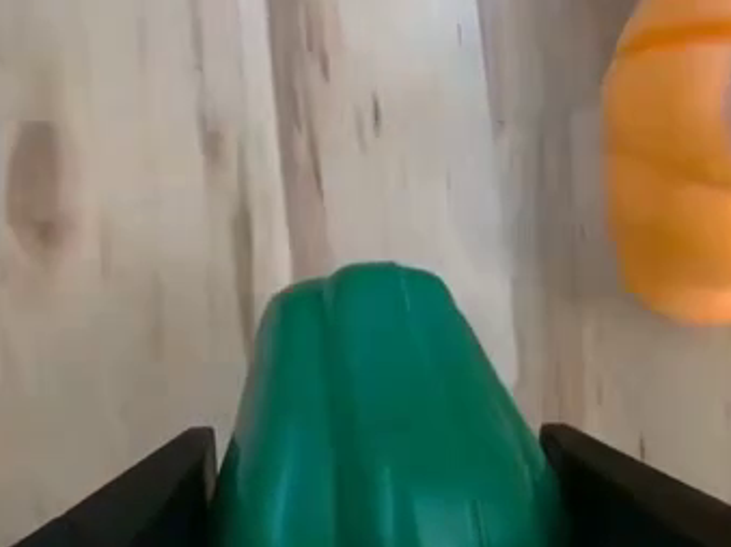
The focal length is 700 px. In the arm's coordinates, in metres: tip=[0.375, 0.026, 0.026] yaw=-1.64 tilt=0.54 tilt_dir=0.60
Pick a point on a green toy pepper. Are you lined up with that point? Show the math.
Green toy pepper: pixel (389, 520)
Where the gripper would land: (387, 455)
Offset right in the picture ≈ 0.008 m
Offset up in the picture ≈ -0.003 m
Picture right, in the arm's axes = (cos(yaw), sin(yaw)) = (cos(-1.64), sin(-1.64)) = (-0.069, -0.998)
Picture up, in the arm's axes = (-sin(yaw), cos(yaw)) = (0.998, -0.069)
Move = offset right × picture right + offset up × picture up = 0.008 × (-0.069, -0.998) + (-0.003) × (0.998, -0.069) = (-0.004, -0.008) m
Target = tip + move = (0.375, 0.026) + (-0.004, -0.008) = (0.371, 0.018) m
Distance to move = √((-0.004)² + (-0.008)²) = 0.009 m
Lined up (within 0.02 m)? 0.009 < 0.02, so yes
